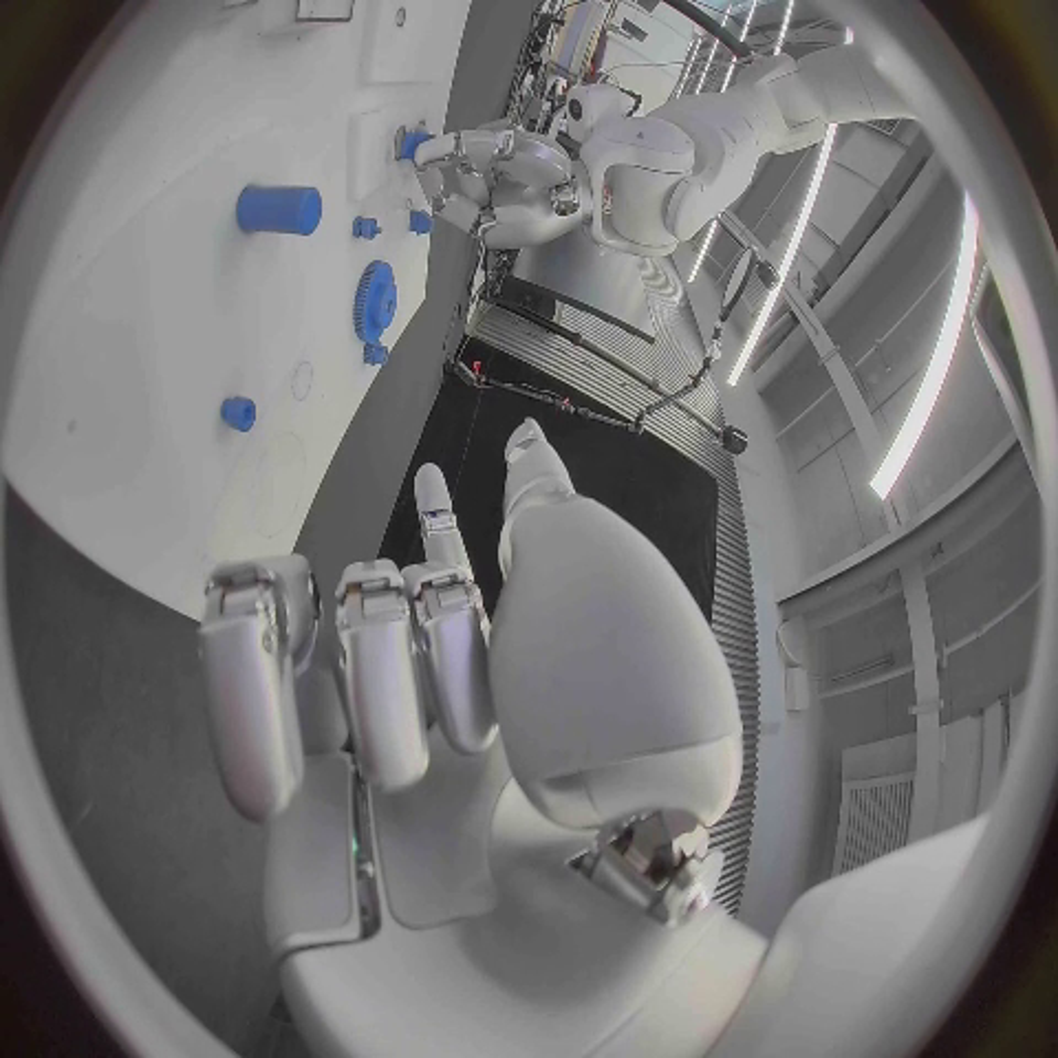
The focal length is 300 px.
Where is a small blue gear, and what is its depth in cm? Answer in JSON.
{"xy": [375, 296], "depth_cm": 20.7}
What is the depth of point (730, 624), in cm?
134.0
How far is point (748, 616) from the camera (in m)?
1.394
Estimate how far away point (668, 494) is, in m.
1.230
